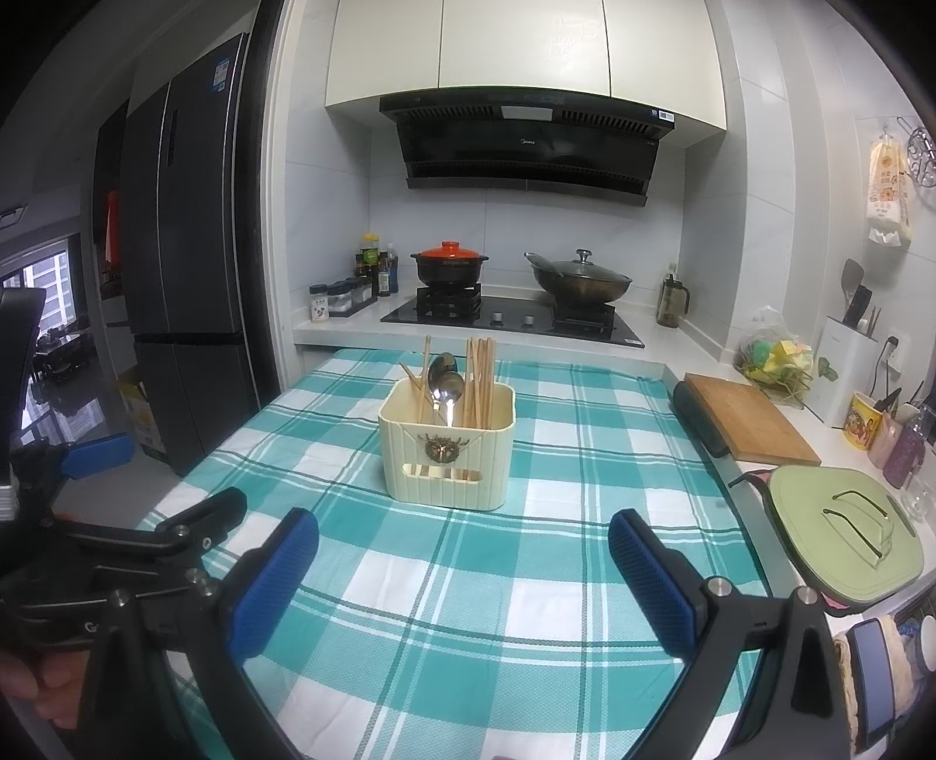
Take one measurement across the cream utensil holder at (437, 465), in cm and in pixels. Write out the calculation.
Physical size ≈ 15.4 cm
Edge pixels: (380, 441), (512, 448)
Apparent size = √((512 - 380)² + (448 - 441)²) = 132 px
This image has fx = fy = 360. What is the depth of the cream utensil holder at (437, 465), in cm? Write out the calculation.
Depth = focal length · physical size / apparent size = 360 · 15.4 / 132 = 42.0 cm
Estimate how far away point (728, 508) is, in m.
0.422
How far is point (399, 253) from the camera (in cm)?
135.8
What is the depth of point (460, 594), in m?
0.335
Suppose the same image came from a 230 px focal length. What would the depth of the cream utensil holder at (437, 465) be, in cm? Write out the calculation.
Depth = focal length · physical size / apparent size = 230 · 15.4 / 132 = 26.8 cm
